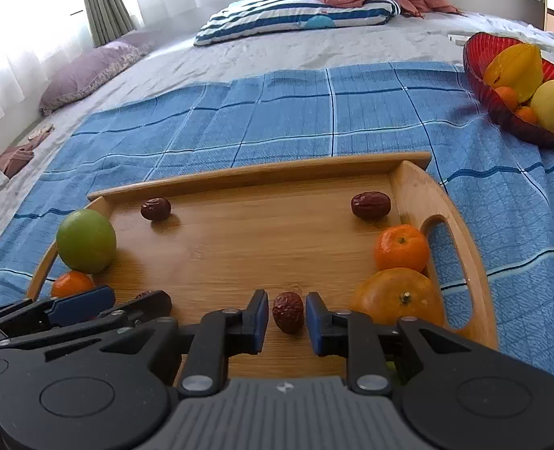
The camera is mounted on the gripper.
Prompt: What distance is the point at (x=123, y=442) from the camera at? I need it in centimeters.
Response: 3.6 centimeters

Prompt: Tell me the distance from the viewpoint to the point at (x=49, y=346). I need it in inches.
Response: 3.4 inches

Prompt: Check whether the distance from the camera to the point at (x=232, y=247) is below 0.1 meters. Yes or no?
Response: no

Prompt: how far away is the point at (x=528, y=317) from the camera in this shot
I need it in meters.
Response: 0.145 meters

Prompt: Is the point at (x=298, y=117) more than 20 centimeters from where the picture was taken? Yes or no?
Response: yes

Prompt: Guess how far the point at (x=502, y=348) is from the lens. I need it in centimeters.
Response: 14.0 centimeters

